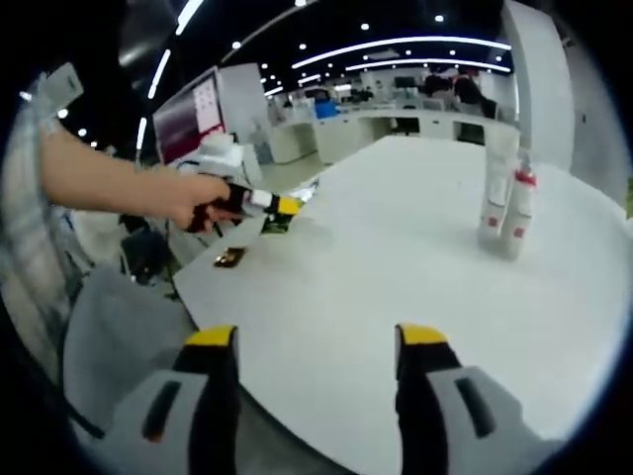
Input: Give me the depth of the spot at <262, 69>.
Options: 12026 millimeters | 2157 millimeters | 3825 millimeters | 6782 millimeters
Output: 3825 millimeters
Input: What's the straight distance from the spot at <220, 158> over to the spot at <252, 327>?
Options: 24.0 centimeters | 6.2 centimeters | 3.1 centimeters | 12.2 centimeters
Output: 24.0 centimeters
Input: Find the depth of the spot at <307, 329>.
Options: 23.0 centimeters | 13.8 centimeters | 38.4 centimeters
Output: 23.0 centimeters
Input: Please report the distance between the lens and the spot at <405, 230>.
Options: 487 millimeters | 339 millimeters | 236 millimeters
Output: 339 millimeters
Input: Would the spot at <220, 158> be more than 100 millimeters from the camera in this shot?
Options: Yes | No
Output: Yes
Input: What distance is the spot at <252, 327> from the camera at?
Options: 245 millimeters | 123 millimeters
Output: 245 millimeters
